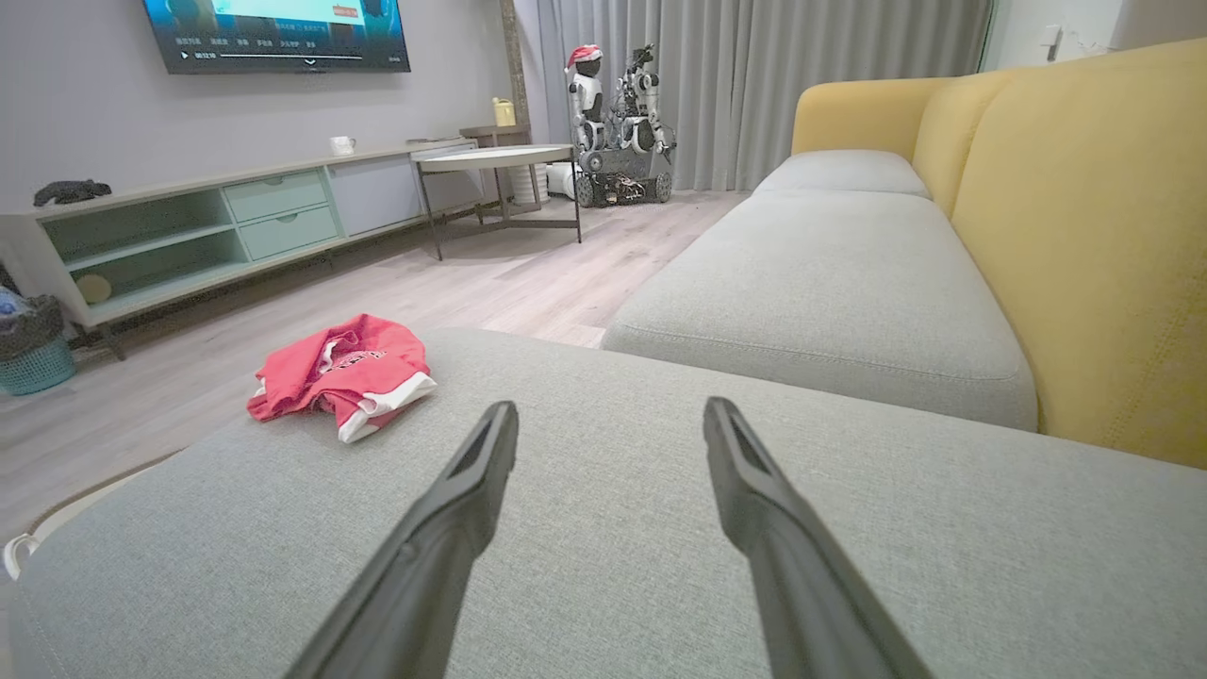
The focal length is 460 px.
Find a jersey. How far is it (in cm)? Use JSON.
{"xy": [344, 372], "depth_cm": 44.0}
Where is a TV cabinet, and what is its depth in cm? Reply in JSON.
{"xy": [208, 227], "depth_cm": 174.1}
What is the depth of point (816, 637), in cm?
5.9
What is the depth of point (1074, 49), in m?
1.373
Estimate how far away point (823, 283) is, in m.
0.696
